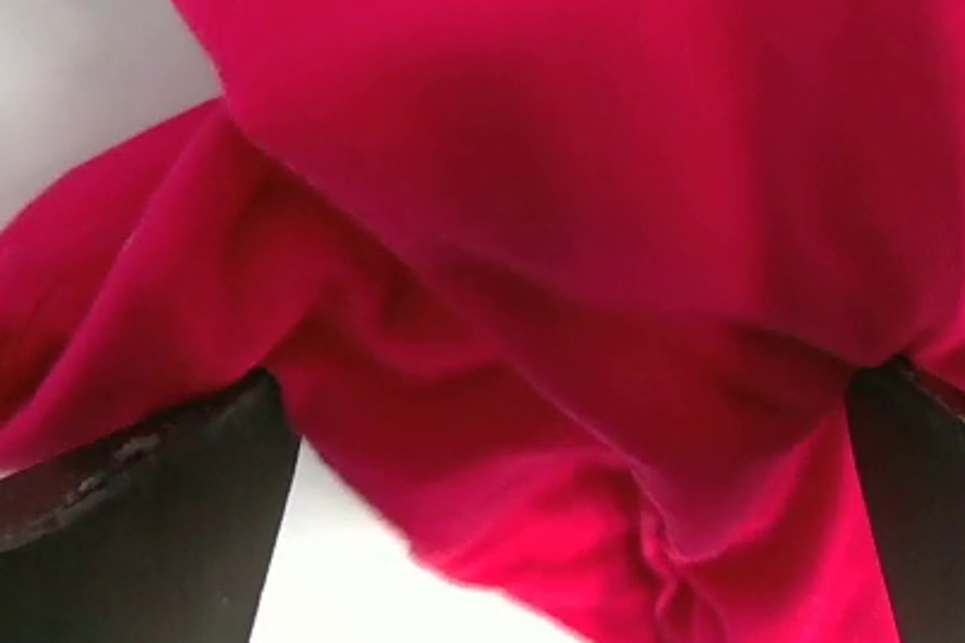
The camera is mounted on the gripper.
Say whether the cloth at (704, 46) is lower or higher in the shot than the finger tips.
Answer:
higher
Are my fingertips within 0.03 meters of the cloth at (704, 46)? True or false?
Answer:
false
